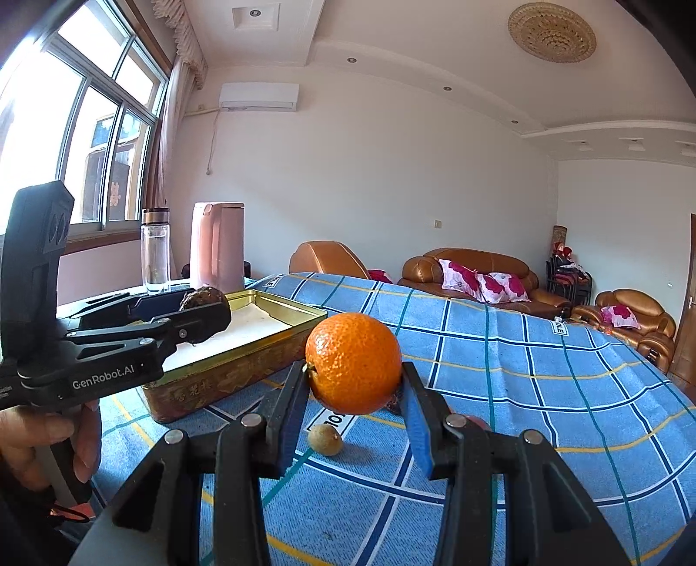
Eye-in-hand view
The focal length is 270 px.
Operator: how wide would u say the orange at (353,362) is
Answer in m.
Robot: 0.039 meters
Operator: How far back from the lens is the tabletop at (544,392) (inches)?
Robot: 10.9 inches
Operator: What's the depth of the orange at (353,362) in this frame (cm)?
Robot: 9.9 centimeters
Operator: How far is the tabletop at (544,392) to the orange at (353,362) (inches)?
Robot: 13.0 inches
